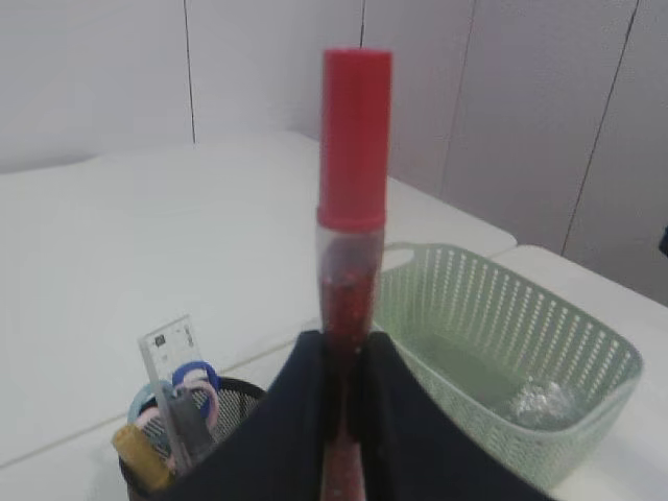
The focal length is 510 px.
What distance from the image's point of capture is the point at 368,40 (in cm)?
115.1

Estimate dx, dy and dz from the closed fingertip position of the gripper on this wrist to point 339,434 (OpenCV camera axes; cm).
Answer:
(-0.1, 1.3, -0.4)

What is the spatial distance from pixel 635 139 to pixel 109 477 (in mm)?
1129

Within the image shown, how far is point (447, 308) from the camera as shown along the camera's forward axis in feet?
1.702

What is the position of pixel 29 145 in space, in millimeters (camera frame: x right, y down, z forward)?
(-498, -144, 847)

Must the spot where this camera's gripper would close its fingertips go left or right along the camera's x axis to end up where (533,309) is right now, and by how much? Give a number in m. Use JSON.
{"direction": "right", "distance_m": 0.175}

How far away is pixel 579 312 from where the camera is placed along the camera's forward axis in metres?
0.430

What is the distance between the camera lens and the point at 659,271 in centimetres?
112.0

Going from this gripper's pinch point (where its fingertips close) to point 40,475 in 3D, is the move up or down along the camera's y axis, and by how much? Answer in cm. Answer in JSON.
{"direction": "down", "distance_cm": 13.7}

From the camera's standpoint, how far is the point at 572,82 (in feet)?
3.779

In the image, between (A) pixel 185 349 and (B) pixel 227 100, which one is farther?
(B) pixel 227 100

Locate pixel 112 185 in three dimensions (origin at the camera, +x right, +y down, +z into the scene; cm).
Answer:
(-35.0, -7.6, 81.5)

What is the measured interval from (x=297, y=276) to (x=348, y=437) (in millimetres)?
503

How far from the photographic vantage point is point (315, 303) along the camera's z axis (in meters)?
0.570

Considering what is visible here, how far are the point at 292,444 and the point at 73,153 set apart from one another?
943mm

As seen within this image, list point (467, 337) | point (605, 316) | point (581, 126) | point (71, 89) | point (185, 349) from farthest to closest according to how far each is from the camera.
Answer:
point (581, 126) → point (71, 89) → point (605, 316) → point (467, 337) → point (185, 349)

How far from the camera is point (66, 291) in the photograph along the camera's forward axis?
560 mm

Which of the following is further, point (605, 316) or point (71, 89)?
point (71, 89)

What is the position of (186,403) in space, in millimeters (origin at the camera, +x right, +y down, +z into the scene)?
(-79, 91, 276)

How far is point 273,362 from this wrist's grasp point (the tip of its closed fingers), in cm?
37.6

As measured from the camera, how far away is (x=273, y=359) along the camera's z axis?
19.10 inches

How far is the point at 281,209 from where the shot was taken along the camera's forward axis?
2.550 feet

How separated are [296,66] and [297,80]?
0.030 metres

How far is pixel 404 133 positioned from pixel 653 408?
3.210 ft

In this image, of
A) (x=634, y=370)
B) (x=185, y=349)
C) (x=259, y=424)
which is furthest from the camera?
(x=634, y=370)

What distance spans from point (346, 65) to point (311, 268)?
1.808 ft

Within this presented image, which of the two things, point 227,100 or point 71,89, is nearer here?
point 71,89
